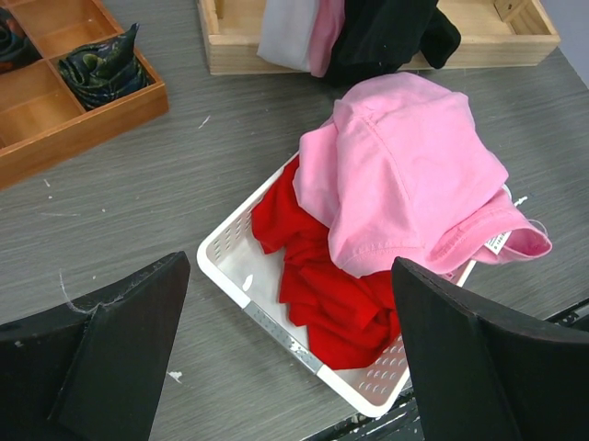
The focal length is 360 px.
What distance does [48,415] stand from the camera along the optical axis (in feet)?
0.225

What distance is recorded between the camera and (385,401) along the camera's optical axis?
294 millimetres

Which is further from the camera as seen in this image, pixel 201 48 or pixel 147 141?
pixel 201 48

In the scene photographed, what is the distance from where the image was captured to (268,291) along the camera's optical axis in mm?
387

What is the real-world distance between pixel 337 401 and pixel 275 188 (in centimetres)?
22.4

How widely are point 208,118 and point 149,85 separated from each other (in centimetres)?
7.6

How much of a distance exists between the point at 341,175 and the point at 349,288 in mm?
120

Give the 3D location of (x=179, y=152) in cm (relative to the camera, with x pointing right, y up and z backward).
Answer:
(-13.8, 8.4, -42.9)

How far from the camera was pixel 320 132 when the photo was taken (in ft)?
1.011

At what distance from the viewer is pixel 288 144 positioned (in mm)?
464

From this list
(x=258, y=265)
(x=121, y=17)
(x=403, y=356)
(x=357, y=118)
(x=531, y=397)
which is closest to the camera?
(x=531, y=397)

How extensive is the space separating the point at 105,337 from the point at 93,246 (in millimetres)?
329

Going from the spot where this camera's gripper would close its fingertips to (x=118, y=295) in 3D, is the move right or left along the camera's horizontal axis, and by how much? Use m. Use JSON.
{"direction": "left", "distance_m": 0.045}

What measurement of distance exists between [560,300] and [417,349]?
464 mm

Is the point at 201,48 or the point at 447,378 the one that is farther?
the point at 201,48

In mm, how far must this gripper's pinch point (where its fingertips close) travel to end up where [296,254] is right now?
182

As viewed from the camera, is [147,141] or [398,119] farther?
[147,141]

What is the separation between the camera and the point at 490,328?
0.076 meters

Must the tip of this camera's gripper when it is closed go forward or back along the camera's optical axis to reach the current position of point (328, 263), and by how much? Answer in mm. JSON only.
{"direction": "forward", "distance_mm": 190}

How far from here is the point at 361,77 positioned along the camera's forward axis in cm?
44.7

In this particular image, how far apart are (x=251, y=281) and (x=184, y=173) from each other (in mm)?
150

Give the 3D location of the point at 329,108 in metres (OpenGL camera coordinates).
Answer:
(0.047, 0.157, -0.498)

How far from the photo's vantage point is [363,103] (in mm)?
301

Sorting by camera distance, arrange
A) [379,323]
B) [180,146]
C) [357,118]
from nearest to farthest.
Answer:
[357,118] → [379,323] → [180,146]

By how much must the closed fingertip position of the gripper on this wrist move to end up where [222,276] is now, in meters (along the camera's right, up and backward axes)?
(-0.059, -0.028, -0.153)

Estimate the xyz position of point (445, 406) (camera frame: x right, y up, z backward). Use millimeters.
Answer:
(41, -50, -97)

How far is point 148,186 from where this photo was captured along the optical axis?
0.406 meters
